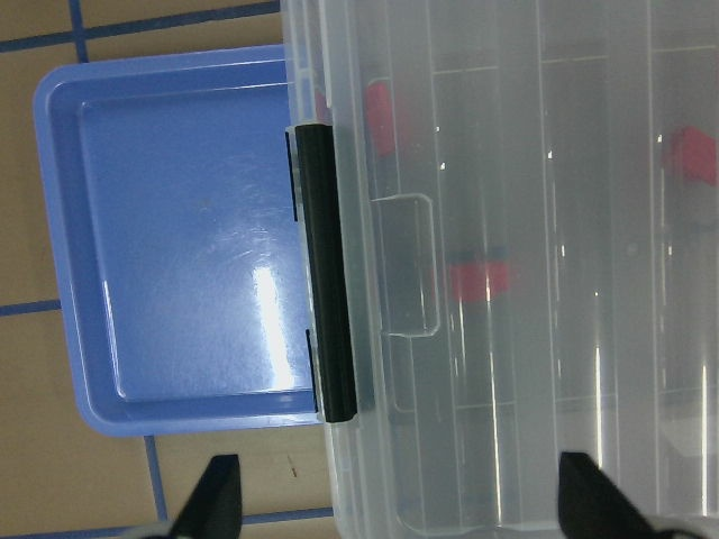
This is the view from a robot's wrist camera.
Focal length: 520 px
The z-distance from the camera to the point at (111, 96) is 46 centimetres.
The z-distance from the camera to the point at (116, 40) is 47 centimetres.
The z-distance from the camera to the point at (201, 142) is 47 centimetres.
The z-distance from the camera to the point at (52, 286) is 49 centimetres.
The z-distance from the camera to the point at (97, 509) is 52 centimetres.
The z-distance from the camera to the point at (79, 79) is 45 centimetres.
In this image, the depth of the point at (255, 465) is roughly 51 centimetres.
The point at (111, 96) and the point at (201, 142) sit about 9 centimetres from each other.
